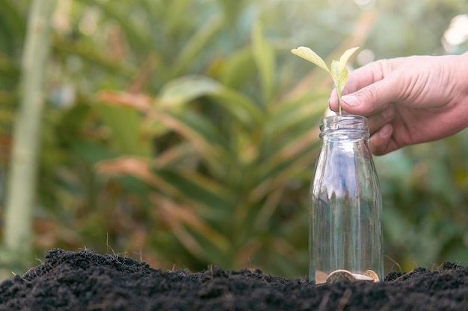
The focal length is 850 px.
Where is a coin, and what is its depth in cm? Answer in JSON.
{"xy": [340, 277], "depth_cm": 74.8}
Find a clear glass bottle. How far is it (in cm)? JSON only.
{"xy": [345, 204], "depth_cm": 74.9}
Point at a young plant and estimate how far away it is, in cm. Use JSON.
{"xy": [333, 69], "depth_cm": 77.9}
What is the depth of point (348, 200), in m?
0.75
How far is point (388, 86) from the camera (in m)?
0.79
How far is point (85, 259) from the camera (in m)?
0.72
